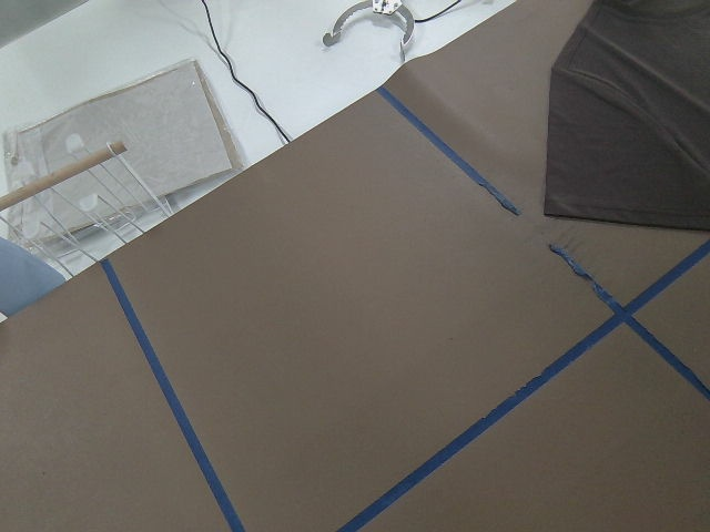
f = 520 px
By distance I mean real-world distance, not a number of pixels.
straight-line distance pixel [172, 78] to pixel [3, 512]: 0.676 m
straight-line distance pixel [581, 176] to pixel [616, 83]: 0.148 m
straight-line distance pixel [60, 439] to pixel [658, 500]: 0.550 m
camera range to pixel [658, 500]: 0.420 m
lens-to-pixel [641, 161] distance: 0.567 m
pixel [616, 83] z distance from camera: 0.620 m
